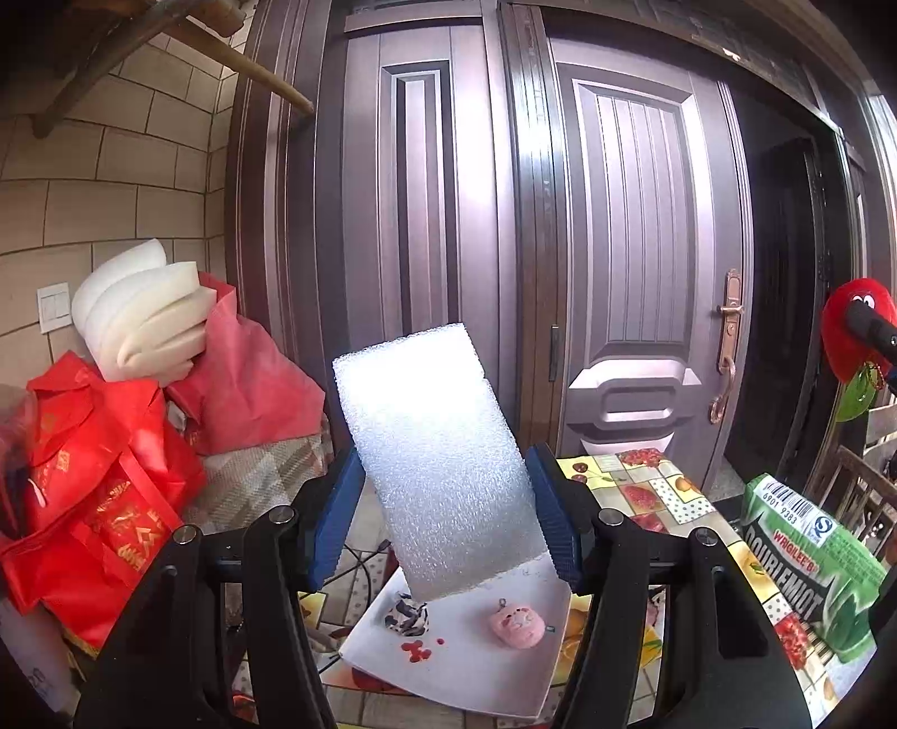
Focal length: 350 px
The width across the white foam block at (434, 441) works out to 4.7 centimeters.
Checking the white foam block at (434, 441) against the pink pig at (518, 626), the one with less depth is the white foam block.
